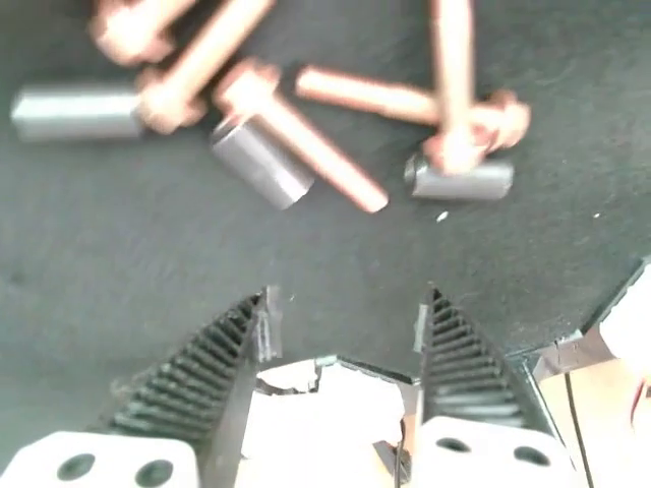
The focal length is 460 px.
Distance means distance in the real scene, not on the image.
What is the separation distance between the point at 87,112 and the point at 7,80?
1.35 inches

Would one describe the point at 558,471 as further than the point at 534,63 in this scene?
No

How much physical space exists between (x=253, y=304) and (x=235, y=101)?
0.069 meters

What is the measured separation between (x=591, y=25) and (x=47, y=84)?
0.181 metres

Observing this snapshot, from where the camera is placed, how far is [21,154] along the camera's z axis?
0.173 metres

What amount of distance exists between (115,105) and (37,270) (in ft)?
0.349

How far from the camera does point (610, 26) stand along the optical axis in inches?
5.80

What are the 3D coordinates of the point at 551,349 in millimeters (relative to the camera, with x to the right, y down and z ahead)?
(123, 58, 253)

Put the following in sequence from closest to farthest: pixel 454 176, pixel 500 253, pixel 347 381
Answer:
pixel 454 176, pixel 500 253, pixel 347 381

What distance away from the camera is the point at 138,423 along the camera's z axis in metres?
0.082

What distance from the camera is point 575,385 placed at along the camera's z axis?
0.906 feet

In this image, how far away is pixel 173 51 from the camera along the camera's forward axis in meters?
0.150

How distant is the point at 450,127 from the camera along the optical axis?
150 millimetres

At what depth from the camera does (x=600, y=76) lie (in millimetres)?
157

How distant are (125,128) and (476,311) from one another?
7.01 inches

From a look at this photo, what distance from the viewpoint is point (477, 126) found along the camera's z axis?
0.498ft

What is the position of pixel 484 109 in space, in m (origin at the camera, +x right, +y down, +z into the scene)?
(0.052, -0.044, 0.150)

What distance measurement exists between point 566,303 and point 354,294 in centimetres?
10.5

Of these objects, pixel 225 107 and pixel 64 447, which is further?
pixel 225 107

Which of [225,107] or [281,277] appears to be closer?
[225,107]

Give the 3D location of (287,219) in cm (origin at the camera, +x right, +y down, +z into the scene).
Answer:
(-1.7, -1.0, 19.4)

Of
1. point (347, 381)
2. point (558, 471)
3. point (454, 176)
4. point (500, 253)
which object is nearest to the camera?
point (558, 471)

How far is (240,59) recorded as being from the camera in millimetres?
153
